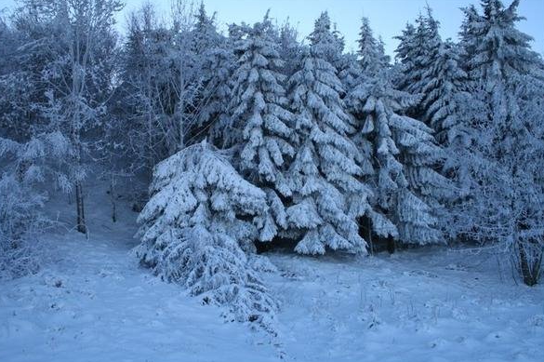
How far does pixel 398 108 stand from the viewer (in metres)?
20.6

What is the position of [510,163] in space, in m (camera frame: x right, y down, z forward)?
(8.73, -0.65, 14.61)

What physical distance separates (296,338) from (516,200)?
31.7 feet

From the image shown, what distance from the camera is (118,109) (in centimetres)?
2967

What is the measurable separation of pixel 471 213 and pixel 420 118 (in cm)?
1034

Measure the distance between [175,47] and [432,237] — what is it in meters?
17.9

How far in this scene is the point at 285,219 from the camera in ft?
56.1

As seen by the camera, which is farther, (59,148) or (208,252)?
(59,148)

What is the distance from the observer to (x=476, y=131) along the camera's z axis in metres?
15.2

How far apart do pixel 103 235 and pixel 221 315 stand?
519 inches

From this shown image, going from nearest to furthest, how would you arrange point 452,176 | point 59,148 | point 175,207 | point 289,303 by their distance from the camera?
point 289,303
point 175,207
point 59,148
point 452,176

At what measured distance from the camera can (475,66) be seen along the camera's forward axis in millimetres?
21651

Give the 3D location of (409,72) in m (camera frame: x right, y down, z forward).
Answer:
(8.70, -6.88, 25.14)

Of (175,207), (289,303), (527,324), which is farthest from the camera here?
(175,207)

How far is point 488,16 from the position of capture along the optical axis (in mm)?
20802

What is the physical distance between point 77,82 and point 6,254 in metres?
11.5

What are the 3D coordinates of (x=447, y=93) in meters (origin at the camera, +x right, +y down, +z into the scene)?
(9.48, -4.72, 21.46)

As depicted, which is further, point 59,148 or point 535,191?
point 59,148

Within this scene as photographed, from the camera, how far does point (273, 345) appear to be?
8.78 metres

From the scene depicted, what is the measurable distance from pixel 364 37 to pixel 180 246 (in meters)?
17.4

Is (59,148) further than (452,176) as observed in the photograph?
No

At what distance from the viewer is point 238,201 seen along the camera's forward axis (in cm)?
1556

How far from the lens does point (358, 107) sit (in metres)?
20.9
